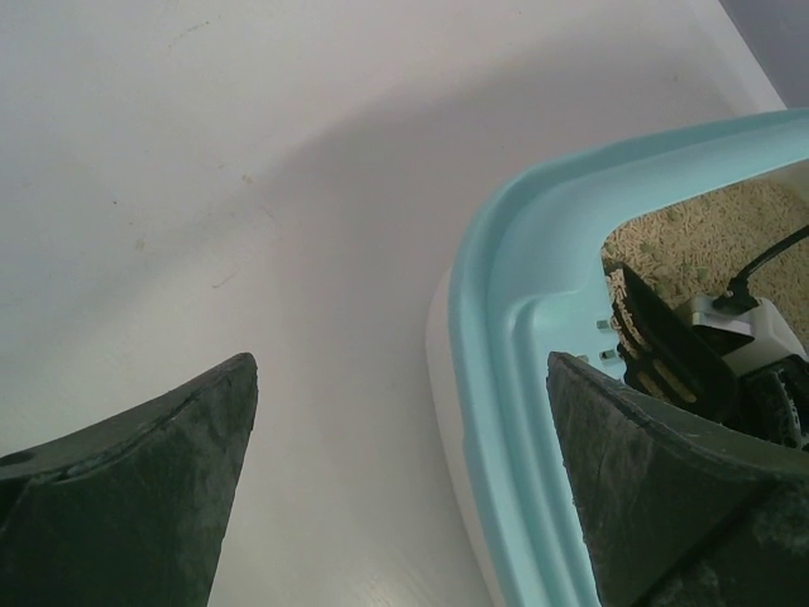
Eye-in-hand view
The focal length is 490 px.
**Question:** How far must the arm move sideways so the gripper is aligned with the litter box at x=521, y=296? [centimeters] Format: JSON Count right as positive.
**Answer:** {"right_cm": 4.6}

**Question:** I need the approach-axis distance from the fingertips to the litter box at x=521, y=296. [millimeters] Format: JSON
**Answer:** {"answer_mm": 43}

